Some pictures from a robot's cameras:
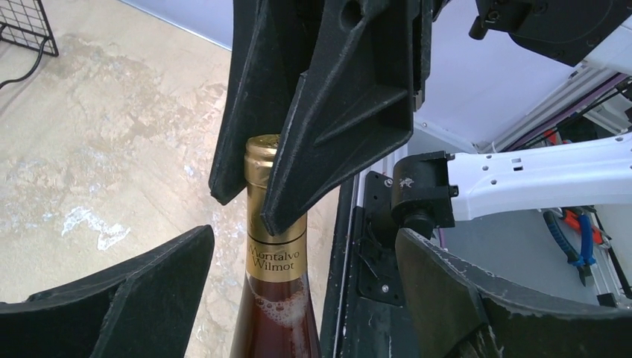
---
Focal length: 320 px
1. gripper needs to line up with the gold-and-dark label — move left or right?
left
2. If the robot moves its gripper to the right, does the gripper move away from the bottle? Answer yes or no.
yes
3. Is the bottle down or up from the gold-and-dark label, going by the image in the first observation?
down
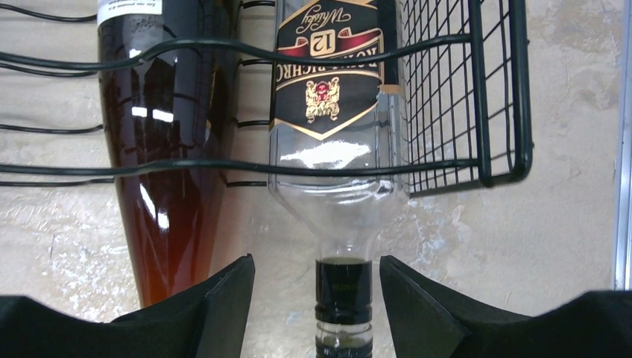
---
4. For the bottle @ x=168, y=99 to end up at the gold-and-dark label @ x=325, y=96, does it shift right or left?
right
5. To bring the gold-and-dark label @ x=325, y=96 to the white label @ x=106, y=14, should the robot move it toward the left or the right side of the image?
left
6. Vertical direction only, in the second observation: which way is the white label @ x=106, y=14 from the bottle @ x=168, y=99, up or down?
up
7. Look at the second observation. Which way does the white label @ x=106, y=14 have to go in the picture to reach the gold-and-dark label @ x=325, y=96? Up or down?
down
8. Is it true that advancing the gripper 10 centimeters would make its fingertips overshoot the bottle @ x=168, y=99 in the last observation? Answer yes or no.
yes
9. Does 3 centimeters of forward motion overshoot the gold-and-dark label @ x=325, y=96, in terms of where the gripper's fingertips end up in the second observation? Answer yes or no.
no
